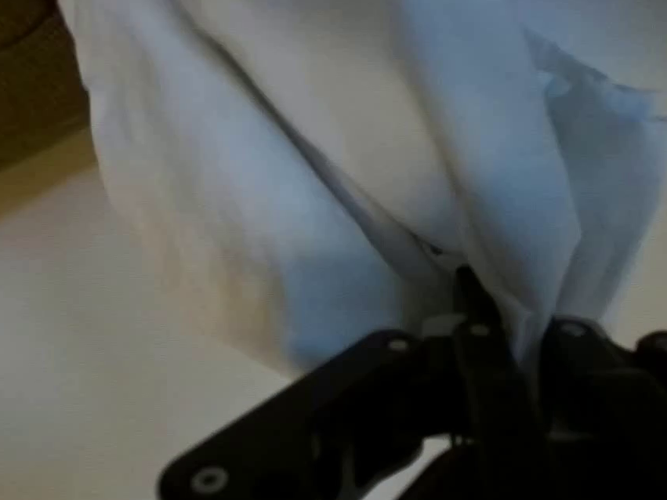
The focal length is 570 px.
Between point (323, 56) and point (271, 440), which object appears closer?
point (271, 440)

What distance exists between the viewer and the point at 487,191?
139 millimetres

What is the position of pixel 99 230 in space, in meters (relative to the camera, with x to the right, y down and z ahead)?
(-0.186, -0.016, 0.477)

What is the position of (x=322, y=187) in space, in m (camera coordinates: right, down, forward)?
(-0.003, -0.018, 0.163)

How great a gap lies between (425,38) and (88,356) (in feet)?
1.37

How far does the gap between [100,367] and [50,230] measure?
0.387ft

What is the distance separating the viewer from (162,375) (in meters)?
0.46

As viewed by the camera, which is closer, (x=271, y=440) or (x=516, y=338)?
(x=271, y=440)

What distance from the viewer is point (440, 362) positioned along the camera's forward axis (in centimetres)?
12.2

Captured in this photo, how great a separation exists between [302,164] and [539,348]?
0.08m

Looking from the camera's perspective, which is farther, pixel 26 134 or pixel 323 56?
pixel 26 134

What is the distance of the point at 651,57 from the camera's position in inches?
14.72

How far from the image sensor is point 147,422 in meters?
0.46

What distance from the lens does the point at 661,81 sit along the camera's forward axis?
375 millimetres

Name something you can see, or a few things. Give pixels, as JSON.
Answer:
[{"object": "white cloth towel", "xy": [364, 77]}]

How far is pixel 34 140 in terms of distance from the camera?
41.6cm

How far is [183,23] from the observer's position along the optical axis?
0.17 m

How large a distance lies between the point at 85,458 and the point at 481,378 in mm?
460
